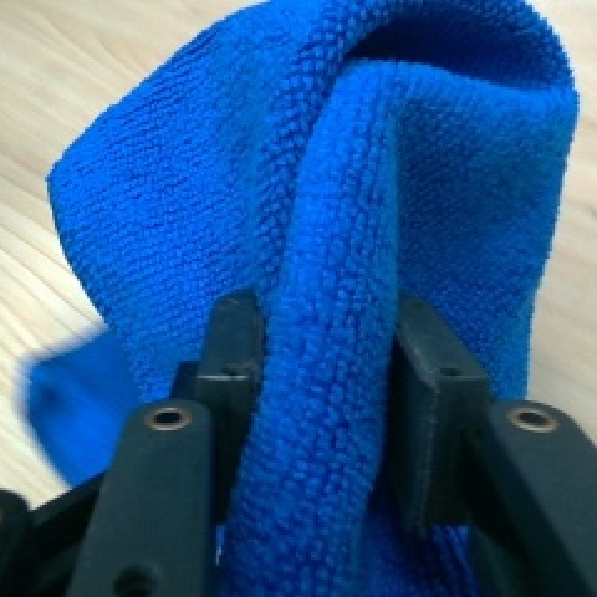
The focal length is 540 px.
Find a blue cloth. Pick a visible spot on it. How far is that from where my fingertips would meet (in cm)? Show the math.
Where the fingertips would meet: pixel (312, 329), depth ≈ 11.2 cm
Blue cloth: pixel (324, 167), depth ≈ 8.5 cm
Ahead = object depth - fingertip depth = 8.5 - 11.2 = -2.7 cm
Right of the fingertips ≈ 0.0 cm
Down from the fingertips ≈ -2.7 cm
Total distance = √(ahead² + right² + down²) = √((-2.7)² + 0.0² + (-2.7)²) = 3.8 cm
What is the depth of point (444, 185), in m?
0.097
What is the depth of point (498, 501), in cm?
6.2
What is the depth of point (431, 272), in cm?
10.6
